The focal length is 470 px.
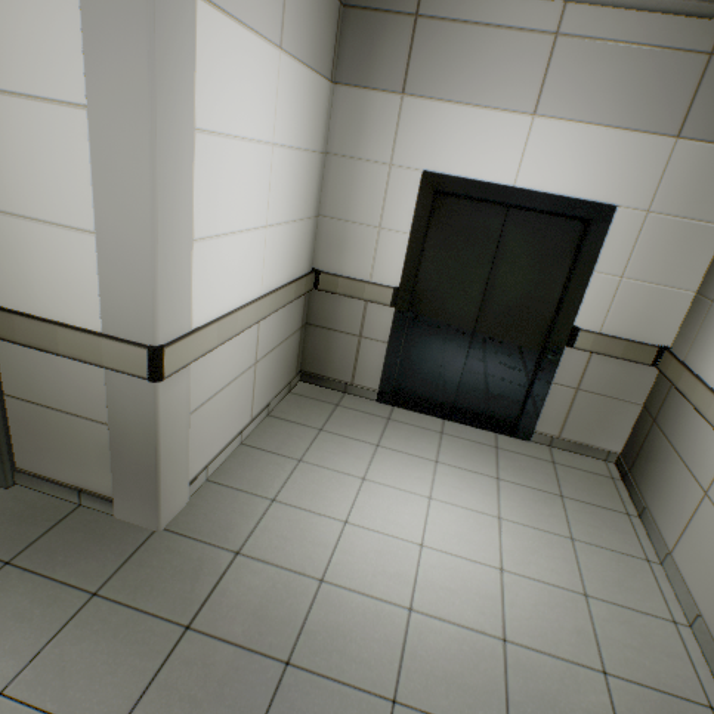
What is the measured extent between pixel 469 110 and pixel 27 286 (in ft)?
10.5

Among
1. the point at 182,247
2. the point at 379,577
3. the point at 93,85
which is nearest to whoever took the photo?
the point at 93,85

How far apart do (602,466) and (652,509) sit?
2.54 feet

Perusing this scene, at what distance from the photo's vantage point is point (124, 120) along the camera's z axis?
76.1 inches

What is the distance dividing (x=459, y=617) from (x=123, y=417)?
2.06m

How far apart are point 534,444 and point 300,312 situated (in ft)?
8.16

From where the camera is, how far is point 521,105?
3.59 m

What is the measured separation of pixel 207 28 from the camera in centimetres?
216

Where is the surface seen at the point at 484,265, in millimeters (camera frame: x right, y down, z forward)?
(1097, -776, 4114)

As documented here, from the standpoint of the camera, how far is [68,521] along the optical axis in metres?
2.65

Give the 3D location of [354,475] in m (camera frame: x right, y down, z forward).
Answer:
(-0.02, 0.89, 3.47)

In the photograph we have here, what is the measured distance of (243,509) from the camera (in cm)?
296

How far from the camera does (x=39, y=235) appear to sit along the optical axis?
88.2 inches

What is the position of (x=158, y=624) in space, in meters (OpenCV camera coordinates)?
(-0.93, 1.26, 2.16)

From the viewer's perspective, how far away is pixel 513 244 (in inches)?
158

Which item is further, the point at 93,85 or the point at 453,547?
the point at 453,547

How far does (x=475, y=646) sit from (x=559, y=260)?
9.84 ft

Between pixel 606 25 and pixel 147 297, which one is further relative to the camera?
pixel 606 25

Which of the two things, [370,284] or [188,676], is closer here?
[188,676]

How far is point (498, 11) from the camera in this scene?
3.45 metres

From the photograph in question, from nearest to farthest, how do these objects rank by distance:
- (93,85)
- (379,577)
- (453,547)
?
(93,85) < (379,577) < (453,547)

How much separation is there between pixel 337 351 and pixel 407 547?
218 centimetres

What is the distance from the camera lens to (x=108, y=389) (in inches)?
95.1
